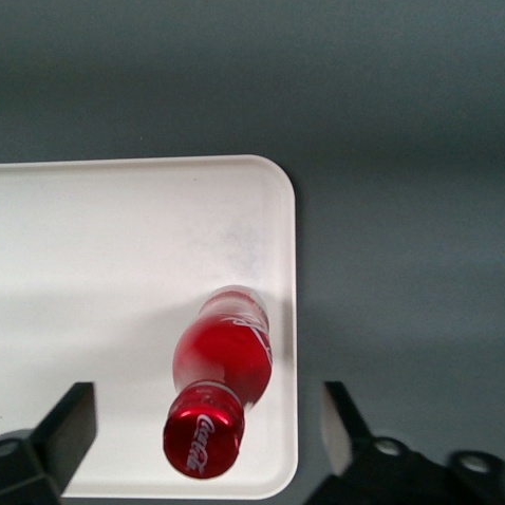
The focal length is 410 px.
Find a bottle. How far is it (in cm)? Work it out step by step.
Pixel: (223, 352)
Opposite edges: (173, 376), (265, 388)
Size in the image = √((265 − 173)² + (388 − 376)²) = 93 px
Actual size ≈ 4.5 cm
Depth = focal length × actual size / size in the image = 410 × 4.5 / 93 = 19.8 cm
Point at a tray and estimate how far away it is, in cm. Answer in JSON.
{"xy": [40, 278], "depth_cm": 32.4}
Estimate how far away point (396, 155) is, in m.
0.306
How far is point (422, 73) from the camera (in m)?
0.302
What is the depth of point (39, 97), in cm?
31.6
